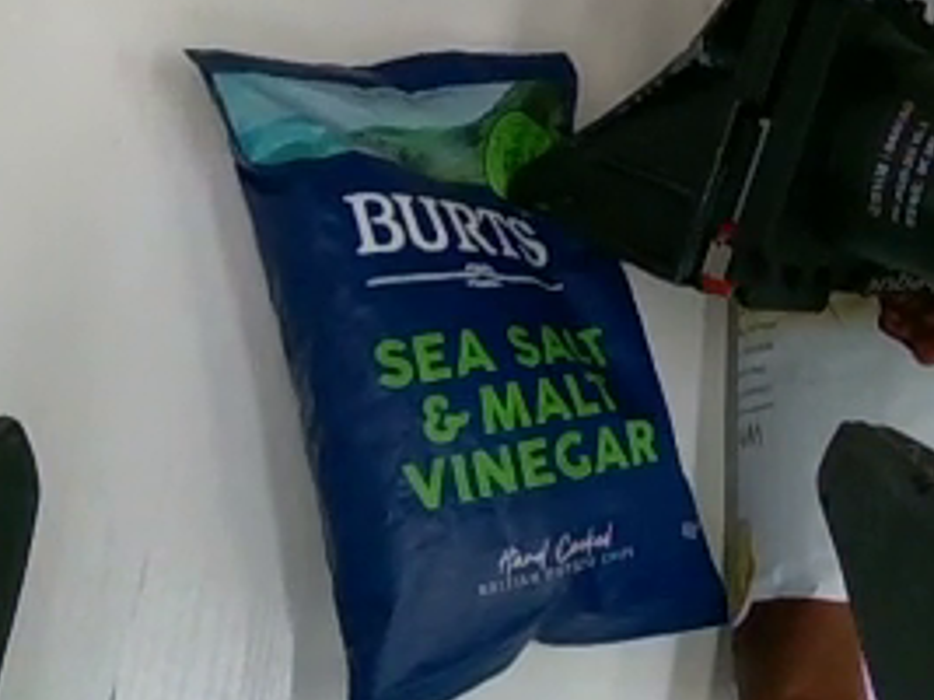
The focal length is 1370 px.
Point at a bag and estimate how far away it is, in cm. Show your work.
Pixel: (477, 390)
Edge pixels: (396, 60), (532, 640)
Size in pixels = √((532 − 396)² + (640 − 60)²) = 596 px
Actual size ≈ 17.7 cm
Distance = focal length × actual size ÷ size in pixels = 1370 × 17.7 ÷ 596 = 40.7 cm
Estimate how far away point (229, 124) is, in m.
0.391
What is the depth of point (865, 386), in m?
0.396
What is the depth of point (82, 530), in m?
0.367
